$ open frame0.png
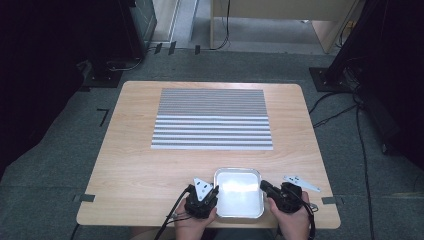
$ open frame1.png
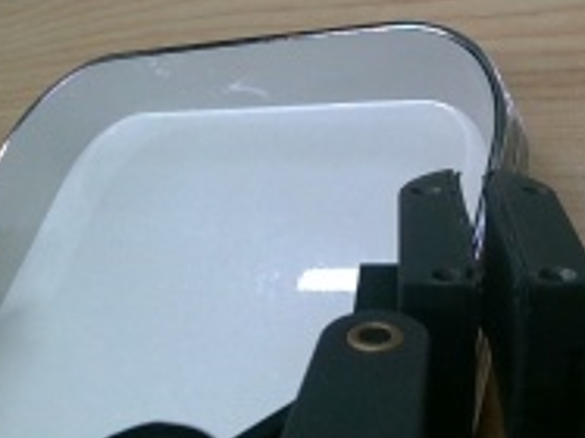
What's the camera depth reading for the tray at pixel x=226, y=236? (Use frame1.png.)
0.182 m

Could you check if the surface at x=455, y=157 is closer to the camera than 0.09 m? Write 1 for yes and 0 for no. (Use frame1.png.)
0

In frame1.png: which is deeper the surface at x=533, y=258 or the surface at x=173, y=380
the surface at x=173, y=380

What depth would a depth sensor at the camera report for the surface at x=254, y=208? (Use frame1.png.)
0.181 m

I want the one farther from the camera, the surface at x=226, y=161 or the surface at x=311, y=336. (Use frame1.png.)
the surface at x=226, y=161

